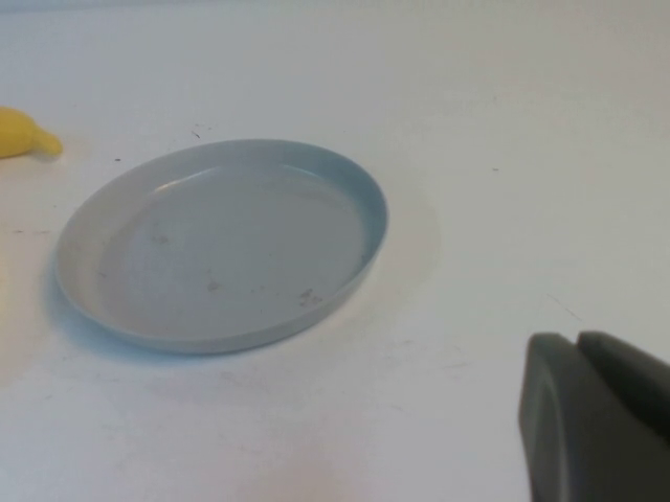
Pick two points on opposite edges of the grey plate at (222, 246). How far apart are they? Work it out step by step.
True size ≈ 19.1 cm
Edges: (62, 287), (385, 206)
Size in pixels = sqrt((385 - 62)^2 + (287 - 206)^2) = 333 px
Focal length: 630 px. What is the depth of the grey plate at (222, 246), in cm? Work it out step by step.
Distance = focal length * true size / size in pixels = 630 * 19.1 / 333 = 36.1 cm
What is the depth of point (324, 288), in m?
0.354
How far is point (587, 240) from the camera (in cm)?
36.9
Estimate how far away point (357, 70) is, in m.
0.566
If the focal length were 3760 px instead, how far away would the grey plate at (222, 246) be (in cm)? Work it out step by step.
Distance = focal length * true size / size in pixels = 3760 * 19.1 / 333 = 215.7 cm
